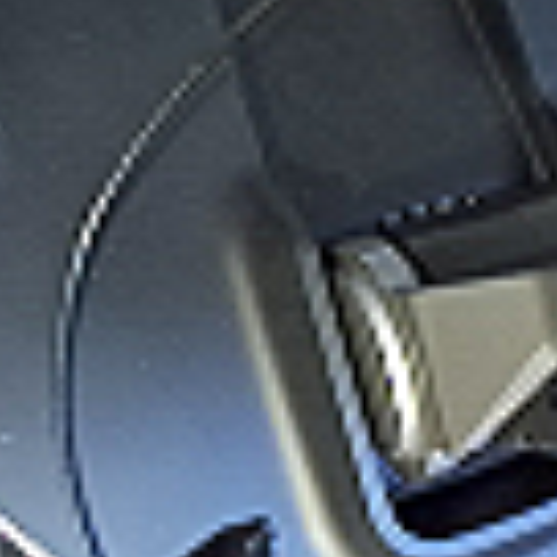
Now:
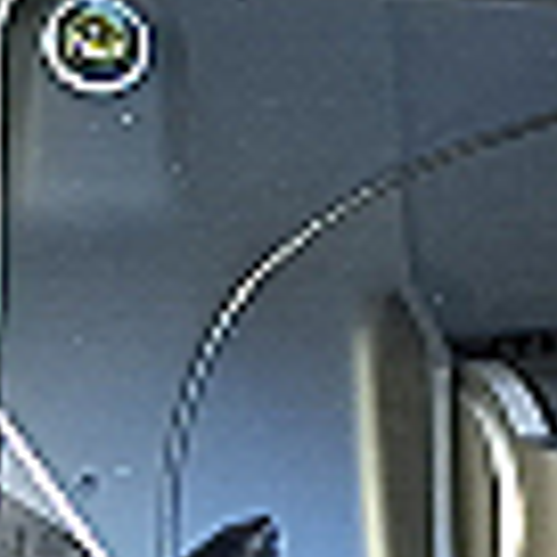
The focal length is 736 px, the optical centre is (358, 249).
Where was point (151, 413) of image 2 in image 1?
[28, 376]
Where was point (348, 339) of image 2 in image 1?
[218, 254]
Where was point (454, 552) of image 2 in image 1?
[367, 431]
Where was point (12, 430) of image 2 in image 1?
out of view
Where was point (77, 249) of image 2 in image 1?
out of view
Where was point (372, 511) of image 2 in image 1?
[280, 415]
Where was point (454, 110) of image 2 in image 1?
[285, 8]
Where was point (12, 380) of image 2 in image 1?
out of view
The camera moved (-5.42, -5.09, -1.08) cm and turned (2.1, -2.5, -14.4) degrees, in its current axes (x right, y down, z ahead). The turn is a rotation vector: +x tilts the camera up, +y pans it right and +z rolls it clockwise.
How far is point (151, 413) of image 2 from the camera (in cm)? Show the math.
Same point in image 1: (28, 376)
Lens distortion: small
With the camera's turn undone = (28, 376) rotated by (-2.1, 2.5, 14.4) degrees = (40, 320)
Disparity in x = 40 − 151 = -111 px
Pixels from centre = 40 − 358 = -318 px
Depth = (focal length × move right − pixels from centre × move ahead) ÷ disparity = (736 × (-5.42) − (-318) × (-1.08)) ÷ (-111) = (-3989.12 − 343.44) ÷ (-111) = -4332.56 ÷ (-111) = 39.0 cm
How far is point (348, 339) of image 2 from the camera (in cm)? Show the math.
Same point in image 1: (218, 254)
Lens distortion: small
With the camera's turn undone = (218, 254) rotated by (-2.1, 2.5, 14.4) degrees = (250, 250)
Disparity in x = 250 − 348 = -98 px
Pixels from centre = 250 − 358 = -108 px
Depth = (focal length × move right − pixels from centre × move ahead) ÷ disparity = (736 × (-5.42) − (-108) × (-1.08)) ÷ (-98) = (-3989.12 − 116.64) ÷ (-98) = -4105.76 ÷ (-98) = 41.9 cm
